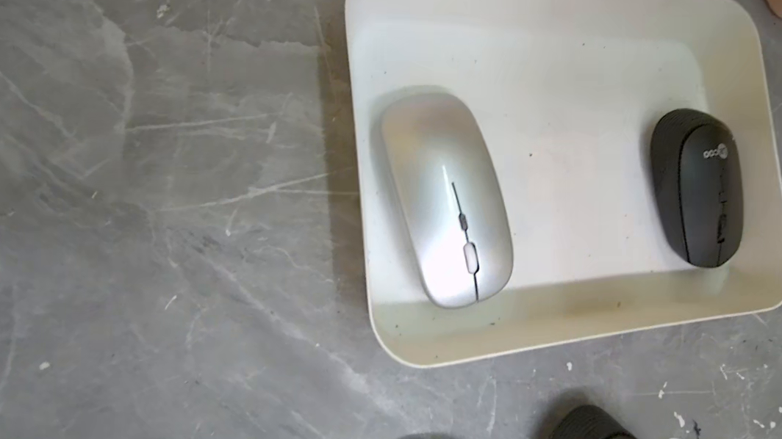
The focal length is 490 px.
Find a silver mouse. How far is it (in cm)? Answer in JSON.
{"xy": [436, 149], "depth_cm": 26.0}
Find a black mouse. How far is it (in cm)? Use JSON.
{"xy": [695, 171], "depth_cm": 31.2}
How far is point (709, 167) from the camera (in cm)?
31.4
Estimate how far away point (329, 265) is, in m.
0.259
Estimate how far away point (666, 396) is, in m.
0.316
